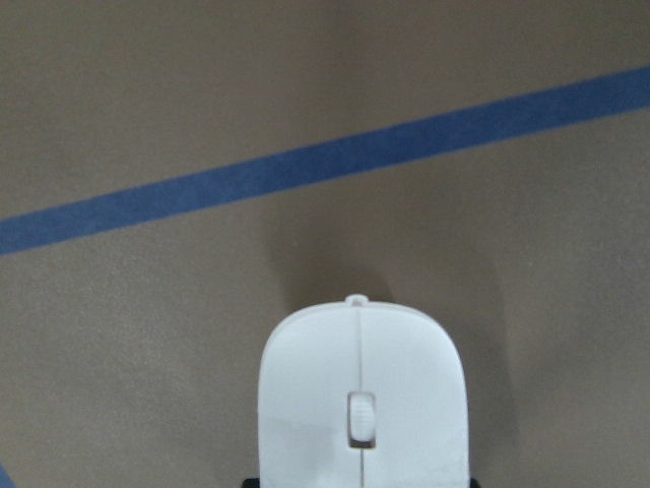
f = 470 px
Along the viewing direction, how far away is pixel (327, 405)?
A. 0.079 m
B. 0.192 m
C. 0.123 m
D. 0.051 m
C
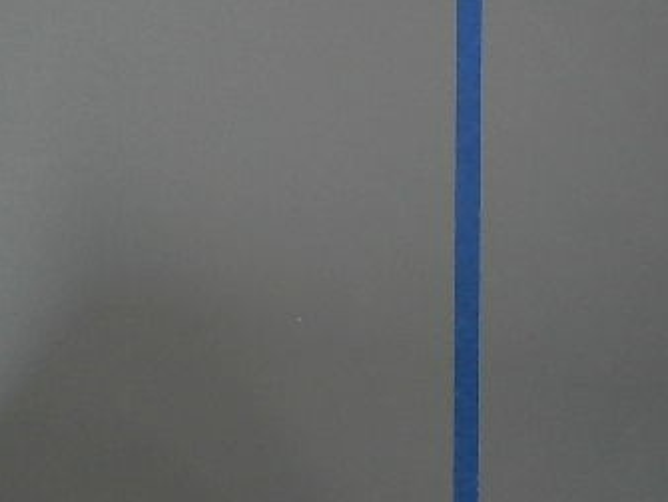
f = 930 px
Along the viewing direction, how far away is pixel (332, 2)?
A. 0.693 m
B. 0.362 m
B
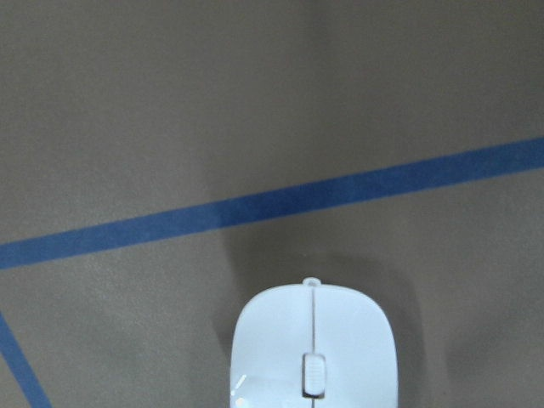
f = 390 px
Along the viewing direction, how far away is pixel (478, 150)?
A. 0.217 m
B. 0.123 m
B
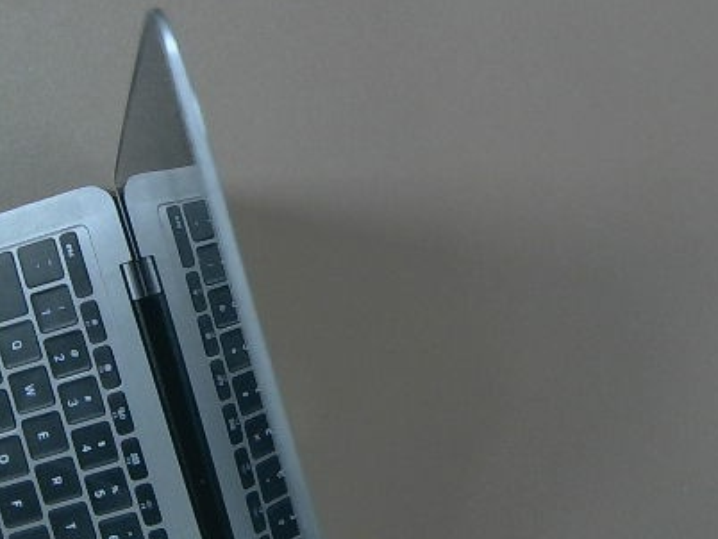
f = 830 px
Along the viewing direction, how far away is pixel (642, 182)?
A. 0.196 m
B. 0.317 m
B
